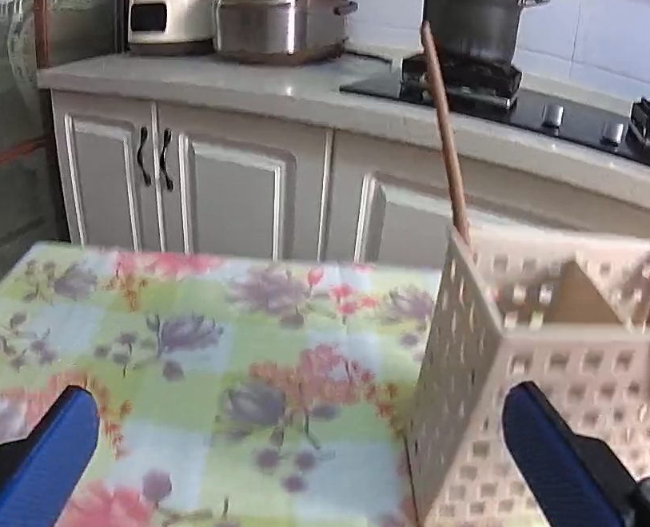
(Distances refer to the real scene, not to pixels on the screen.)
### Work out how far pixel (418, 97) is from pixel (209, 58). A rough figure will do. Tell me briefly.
Just about 21 inches.

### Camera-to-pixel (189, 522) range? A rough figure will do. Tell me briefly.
Maybe 9 inches.

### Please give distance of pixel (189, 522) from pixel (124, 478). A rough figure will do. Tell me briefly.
~2 inches

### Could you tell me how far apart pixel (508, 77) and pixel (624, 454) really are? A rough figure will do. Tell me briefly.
Straight line: 29 inches.

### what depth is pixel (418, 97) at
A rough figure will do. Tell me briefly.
Maybe 31 inches.

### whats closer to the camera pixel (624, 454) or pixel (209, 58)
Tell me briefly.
Pixel (624, 454), it seems.

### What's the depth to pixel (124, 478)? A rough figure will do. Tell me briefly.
Roughly 10 inches.

